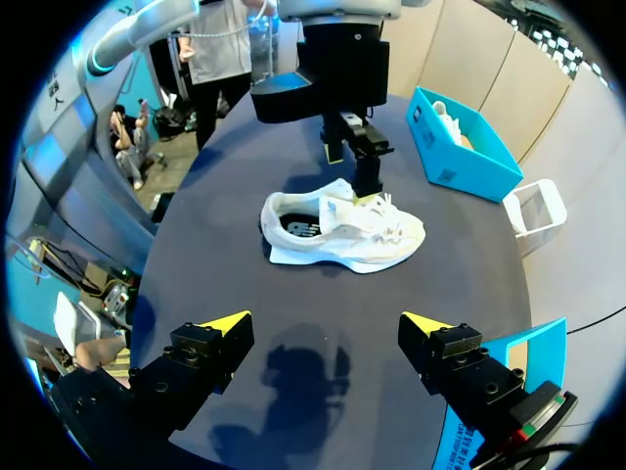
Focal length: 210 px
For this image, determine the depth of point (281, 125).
54.1 centimeters
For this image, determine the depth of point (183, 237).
35.7 centimeters
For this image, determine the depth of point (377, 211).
30.9 centimeters
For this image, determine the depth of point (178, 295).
30.4 centimeters
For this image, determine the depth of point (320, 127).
54.7 centimeters
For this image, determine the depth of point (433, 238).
40.6 centimeters
